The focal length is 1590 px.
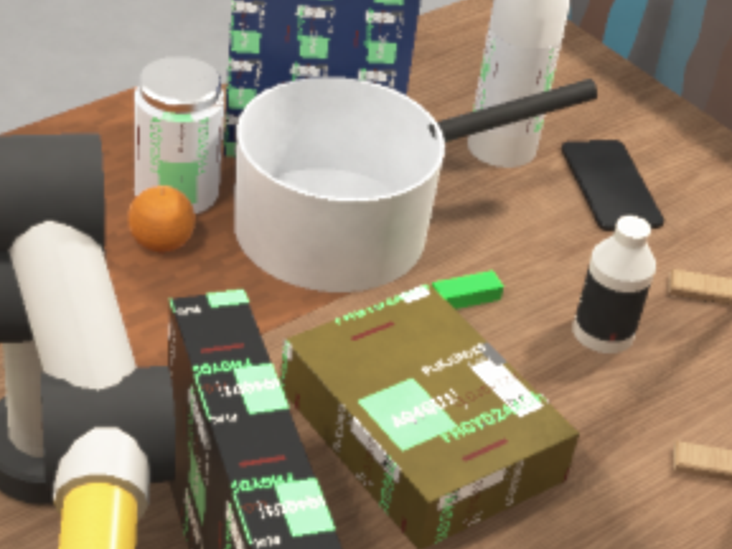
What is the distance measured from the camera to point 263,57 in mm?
1606

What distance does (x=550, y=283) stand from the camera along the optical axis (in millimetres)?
1586

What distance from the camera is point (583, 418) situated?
1.447m

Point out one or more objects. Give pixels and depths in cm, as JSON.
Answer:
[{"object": "bottle", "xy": [616, 288], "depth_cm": 146.5}, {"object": "box", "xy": [425, 415], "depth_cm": 134.1}]

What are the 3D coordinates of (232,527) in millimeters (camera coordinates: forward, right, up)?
(1098, -93, -176)

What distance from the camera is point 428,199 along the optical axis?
153.1 cm

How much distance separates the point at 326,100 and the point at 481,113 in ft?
0.532

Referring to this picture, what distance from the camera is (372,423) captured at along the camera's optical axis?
132.7 centimetres

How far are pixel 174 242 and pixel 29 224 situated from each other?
15.19 inches

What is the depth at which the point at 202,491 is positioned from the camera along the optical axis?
1192 millimetres

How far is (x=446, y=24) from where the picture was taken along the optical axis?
6.335 ft

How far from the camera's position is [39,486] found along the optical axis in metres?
1.280

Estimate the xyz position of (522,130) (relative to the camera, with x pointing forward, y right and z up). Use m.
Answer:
(1.695, 0.165, 0.151)
